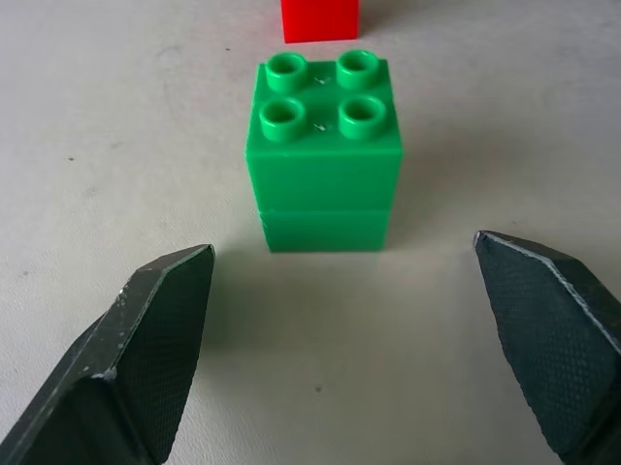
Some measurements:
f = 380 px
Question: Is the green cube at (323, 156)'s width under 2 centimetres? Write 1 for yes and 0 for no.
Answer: 0

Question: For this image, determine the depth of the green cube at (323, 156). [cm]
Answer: 7

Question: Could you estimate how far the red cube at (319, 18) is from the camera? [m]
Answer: 0.15

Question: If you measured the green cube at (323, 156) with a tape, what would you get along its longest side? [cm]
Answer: 5

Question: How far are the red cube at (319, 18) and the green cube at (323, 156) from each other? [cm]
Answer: 10

